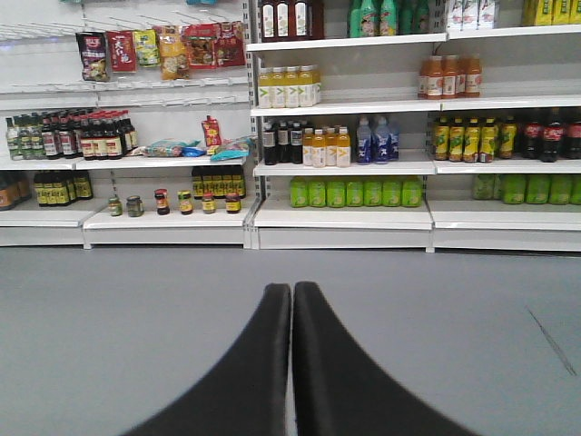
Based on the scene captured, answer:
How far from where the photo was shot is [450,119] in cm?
215.7

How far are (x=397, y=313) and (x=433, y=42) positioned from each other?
1272mm

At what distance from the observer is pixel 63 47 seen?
2488 mm

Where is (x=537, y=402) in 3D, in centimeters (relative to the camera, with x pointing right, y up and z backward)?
(71.2, -56.3, -127.7)

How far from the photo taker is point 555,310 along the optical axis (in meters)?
1.690

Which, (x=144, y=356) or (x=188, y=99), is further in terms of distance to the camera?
(x=188, y=99)

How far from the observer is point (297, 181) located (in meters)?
2.364

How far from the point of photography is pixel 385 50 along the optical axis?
2227 millimetres

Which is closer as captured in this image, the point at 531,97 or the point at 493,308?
the point at 493,308

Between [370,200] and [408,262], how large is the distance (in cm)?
38.9

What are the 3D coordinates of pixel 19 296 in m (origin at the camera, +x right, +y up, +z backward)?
(-1.173, -0.409, -2.007)

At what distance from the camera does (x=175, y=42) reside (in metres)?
2.345

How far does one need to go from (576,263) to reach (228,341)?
60.89 inches

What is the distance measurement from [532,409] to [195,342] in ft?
3.536

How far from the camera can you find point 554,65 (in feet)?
7.047

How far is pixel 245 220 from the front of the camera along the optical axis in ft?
7.514

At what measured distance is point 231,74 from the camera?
2.405m

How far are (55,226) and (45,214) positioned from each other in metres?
0.168

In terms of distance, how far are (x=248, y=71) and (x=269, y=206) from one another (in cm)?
72.4

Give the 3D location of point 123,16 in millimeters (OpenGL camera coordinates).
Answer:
(-857, 985, -2391)

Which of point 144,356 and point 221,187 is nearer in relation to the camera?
point 144,356

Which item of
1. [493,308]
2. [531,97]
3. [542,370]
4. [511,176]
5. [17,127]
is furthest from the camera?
[17,127]

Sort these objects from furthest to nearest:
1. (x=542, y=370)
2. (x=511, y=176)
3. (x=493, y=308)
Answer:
(x=511, y=176)
(x=493, y=308)
(x=542, y=370)
